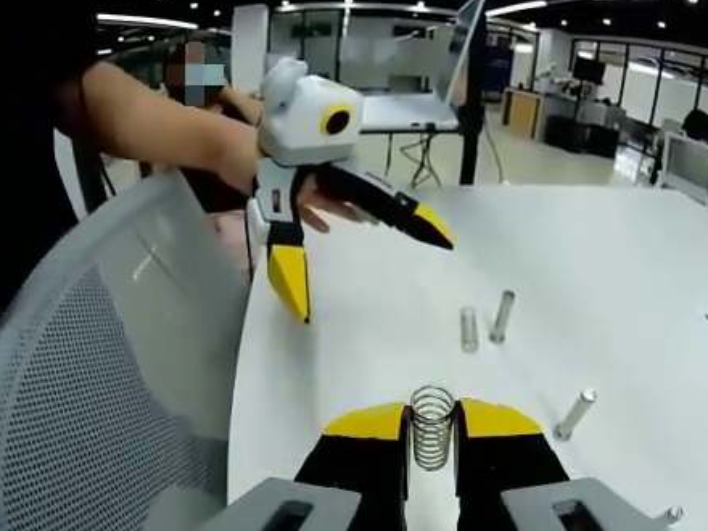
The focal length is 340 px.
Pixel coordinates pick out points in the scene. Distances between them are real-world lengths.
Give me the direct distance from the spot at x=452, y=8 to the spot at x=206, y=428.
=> 6.37 m
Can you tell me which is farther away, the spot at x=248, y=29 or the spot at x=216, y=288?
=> the spot at x=248, y=29
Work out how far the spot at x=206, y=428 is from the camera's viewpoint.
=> 0.25 m
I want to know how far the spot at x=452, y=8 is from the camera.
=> 4.43 m
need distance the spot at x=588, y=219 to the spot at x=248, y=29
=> 6.27 m
